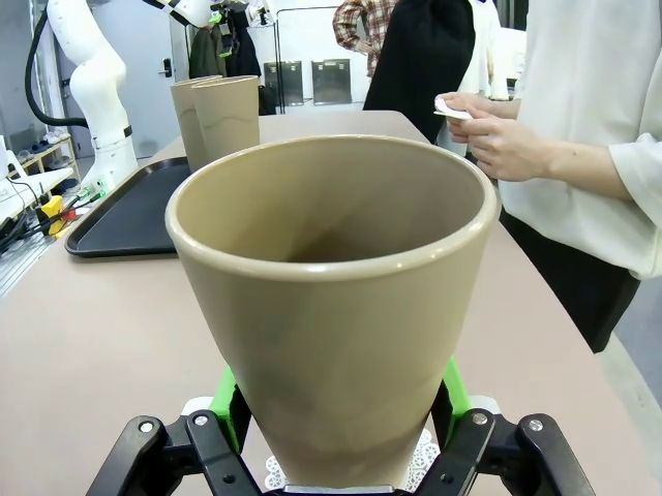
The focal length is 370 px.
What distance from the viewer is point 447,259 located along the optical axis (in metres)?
0.065

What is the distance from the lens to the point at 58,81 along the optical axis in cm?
364.4

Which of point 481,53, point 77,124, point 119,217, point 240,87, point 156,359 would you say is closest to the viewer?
point 156,359

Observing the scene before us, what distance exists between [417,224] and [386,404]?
0.058 m

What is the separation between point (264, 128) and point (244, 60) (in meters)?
3.295

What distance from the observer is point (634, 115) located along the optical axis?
0.326m

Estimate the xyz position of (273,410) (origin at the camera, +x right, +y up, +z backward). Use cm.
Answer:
(-1.6, -4.0, -9.3)

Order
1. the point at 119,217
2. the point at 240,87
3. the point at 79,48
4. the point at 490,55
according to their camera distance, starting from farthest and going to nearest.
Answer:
the point at 490,55, the point at 79,48, the point at 119,217, the point at 240,87

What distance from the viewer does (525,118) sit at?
20.18 inches

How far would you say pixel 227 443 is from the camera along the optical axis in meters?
0.088

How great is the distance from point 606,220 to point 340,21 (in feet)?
6.842

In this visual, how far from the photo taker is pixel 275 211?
123 millimetres

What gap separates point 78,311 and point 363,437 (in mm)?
329

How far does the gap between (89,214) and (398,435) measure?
52.8cm

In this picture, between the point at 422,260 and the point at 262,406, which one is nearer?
the point at 422,260

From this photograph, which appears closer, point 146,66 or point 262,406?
point 262,406

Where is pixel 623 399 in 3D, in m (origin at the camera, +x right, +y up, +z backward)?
(1.120, -0.539, -1.062)

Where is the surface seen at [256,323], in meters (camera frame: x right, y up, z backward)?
(-0.015, -0.012, -0.069)

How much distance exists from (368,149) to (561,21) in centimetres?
52.4

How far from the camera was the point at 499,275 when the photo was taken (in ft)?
1.077

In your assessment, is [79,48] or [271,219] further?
[79,48]

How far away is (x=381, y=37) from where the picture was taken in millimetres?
1883

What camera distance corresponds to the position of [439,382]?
100mm
